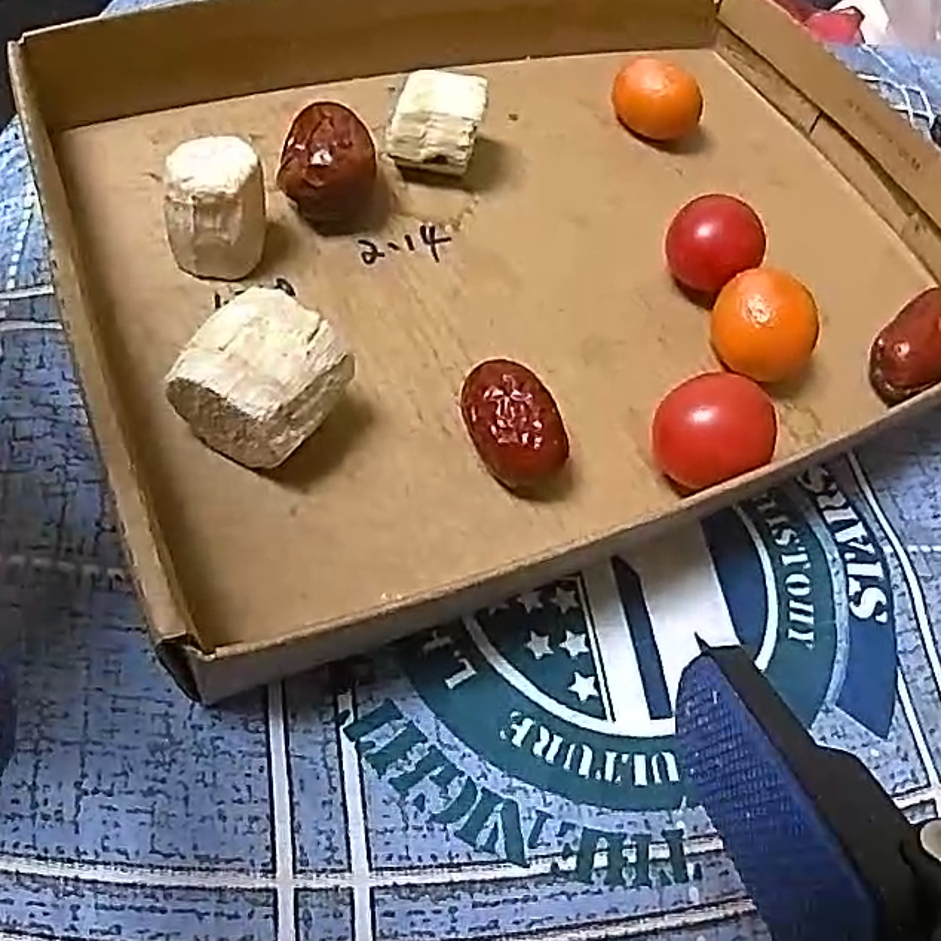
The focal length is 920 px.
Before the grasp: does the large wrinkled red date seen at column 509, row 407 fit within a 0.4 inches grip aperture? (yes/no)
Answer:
No.
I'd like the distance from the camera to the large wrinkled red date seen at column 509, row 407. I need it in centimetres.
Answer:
20.9 centimetres.
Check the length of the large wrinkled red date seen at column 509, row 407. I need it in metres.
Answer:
0.032 metres.
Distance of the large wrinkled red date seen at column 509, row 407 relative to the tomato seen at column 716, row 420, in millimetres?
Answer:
51 millimetres.
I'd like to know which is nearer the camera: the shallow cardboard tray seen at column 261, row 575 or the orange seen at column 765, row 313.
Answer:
The shallow cardboard tray.
